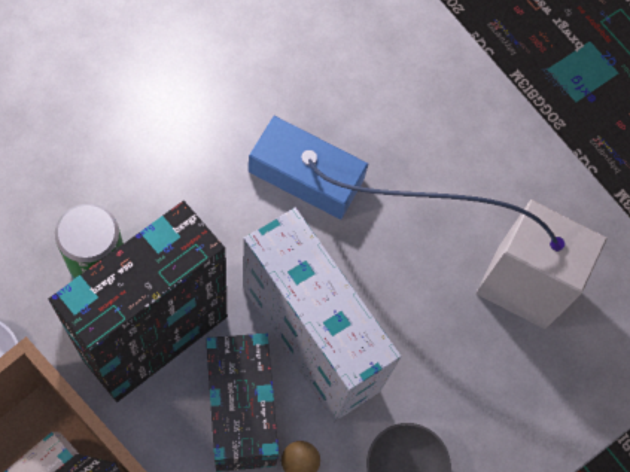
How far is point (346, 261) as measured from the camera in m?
1.173

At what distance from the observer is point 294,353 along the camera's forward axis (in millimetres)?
1094

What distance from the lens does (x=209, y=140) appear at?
48.01 inches

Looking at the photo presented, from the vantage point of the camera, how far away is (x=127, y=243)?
0.929 m

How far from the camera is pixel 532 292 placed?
109.2 cm

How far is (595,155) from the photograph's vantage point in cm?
231.1

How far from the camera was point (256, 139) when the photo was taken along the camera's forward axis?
1225mm

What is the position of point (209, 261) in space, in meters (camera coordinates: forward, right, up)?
(0.932, -0.099, -0.024)

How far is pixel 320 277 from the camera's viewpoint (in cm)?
100.0

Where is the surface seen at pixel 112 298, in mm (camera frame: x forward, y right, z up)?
(907, -185, -57)

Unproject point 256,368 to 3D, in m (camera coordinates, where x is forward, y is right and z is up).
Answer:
(1.035, -0.061, -0.139)

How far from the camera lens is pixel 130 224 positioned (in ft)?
3.840
